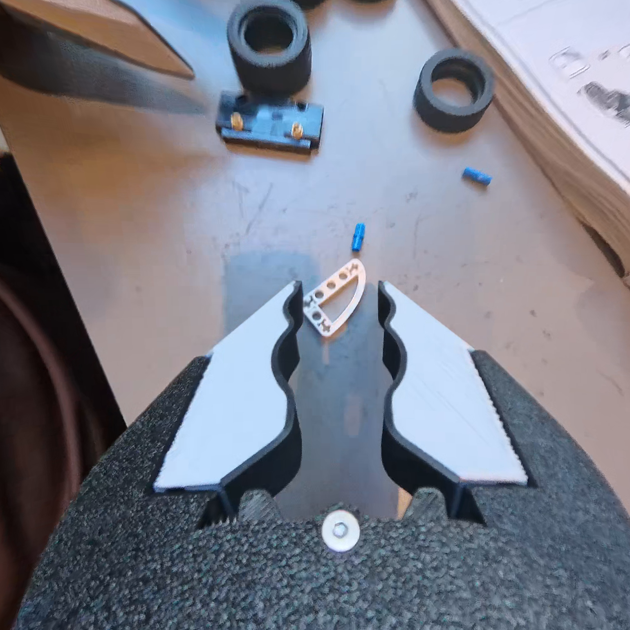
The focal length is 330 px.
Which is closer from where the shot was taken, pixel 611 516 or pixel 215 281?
pixel 611 516

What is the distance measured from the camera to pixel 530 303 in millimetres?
170

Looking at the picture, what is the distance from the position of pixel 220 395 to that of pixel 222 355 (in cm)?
1.6

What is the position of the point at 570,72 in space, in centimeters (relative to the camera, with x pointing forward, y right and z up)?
(16.5, 13.6, 12.9)

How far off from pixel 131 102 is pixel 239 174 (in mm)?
74

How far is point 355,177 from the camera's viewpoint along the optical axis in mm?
185

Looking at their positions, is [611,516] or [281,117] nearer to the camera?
[611,516]

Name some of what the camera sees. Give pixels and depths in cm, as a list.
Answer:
- tyre [270, 42]: 19.7 cm

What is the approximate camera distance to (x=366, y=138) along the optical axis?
0.19 metres

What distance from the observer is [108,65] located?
0.659 ft

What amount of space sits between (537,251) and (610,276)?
0.04 metres

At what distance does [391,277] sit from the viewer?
0.576 ft

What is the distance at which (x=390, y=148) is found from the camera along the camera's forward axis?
18.7cm

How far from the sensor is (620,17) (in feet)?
0.56

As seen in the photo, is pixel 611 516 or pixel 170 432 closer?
pixel 611 516

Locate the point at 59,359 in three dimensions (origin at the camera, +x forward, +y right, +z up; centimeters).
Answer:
(22.4, -16.0, -2.8)

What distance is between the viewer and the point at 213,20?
0.667ft

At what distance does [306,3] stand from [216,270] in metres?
0.17
